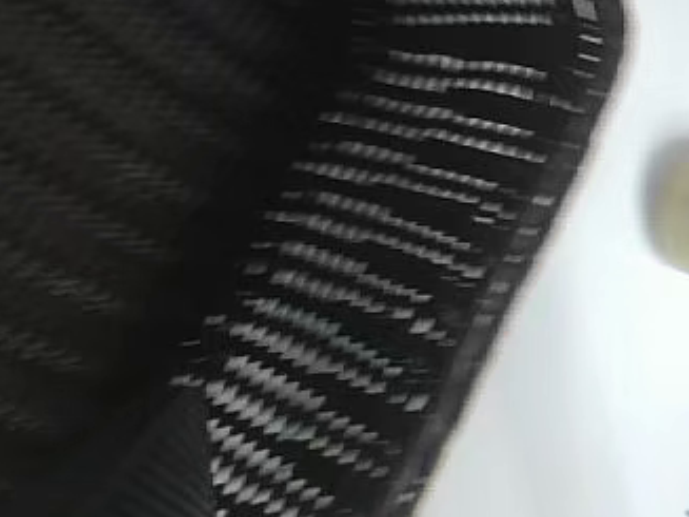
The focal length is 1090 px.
From this vantage point, how far off is pixel (451, 39)? -> 14.9 inches
Pixel (464, 435) from pixel (578, 17), distance? -> 8.1 inches
What's the camera's distance to pixel (578, 17)? -> 13.7 inches
Is pixel (464, 435) less than 45 inches from the camera? -> yes
Is pixel (538, 243) less than 7 inches away from where the picture was taken? -> no
